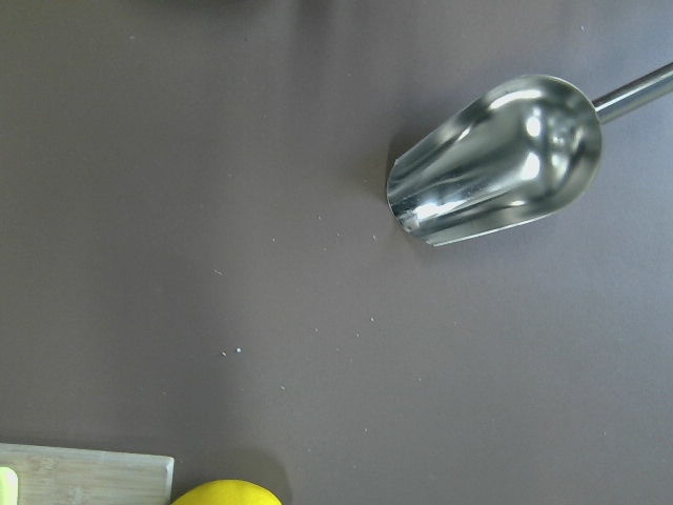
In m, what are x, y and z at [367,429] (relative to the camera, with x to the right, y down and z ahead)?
(0.023, 0.139, 0.379)

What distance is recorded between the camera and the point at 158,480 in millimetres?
356

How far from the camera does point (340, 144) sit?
35.9 cm

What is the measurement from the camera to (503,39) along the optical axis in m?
0.36

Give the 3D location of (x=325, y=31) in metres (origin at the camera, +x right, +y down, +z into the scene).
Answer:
(-0.009, -0.159, 0.352)

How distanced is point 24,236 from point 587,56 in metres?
0.44

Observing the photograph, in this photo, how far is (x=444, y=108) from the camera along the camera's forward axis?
0.36 m

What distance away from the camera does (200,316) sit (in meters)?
0.36

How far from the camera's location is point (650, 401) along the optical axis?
0.40m

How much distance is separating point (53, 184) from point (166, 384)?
0.16 metres

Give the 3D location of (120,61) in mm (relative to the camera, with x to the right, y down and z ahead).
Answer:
(-152, -132, 340)

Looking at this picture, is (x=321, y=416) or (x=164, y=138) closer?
(x=164, y=138)

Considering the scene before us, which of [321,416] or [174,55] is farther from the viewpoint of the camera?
[321,416]

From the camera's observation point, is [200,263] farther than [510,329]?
No

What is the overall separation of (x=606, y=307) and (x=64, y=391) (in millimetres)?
420

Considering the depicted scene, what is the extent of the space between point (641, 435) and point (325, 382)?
0.27 meters

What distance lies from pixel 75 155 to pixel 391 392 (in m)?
0.29

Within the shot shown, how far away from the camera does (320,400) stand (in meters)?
0.37

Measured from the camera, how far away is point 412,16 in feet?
1.17

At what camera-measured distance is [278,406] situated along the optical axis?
0.37m

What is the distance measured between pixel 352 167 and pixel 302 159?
0.04 meters
